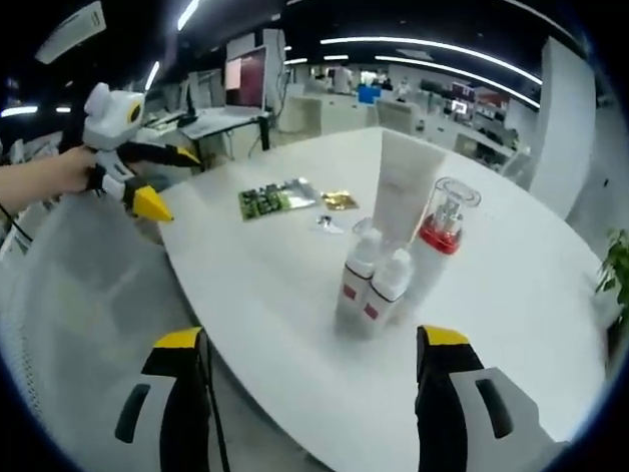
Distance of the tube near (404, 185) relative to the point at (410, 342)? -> 17 centimeters.
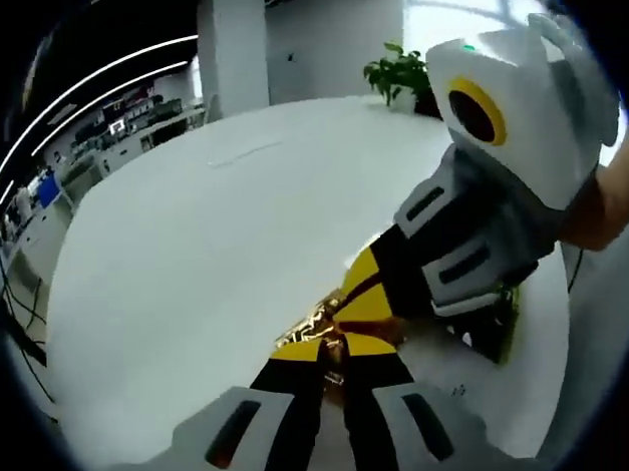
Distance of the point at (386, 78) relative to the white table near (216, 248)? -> 96 centimeters.
